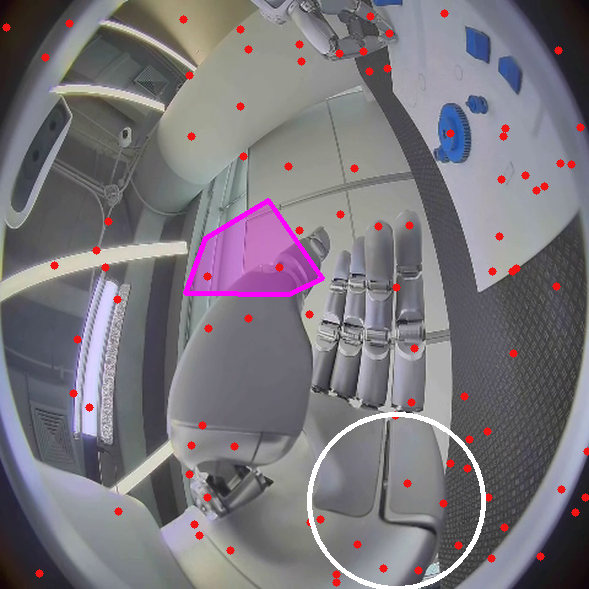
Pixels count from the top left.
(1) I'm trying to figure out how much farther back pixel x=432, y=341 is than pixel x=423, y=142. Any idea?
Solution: Approximately 0.63 m
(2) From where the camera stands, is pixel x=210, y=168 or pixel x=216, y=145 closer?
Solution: Pixel x=216, y=145
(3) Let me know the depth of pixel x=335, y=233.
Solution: Approximately 1.22 m
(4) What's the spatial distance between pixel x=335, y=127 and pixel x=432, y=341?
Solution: Approximately 1.69 m
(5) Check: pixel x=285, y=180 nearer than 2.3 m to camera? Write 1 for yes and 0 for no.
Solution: 1
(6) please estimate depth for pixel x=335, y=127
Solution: Approximately 1.28 m
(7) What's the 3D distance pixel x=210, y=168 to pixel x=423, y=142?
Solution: Approximately 1.79 m
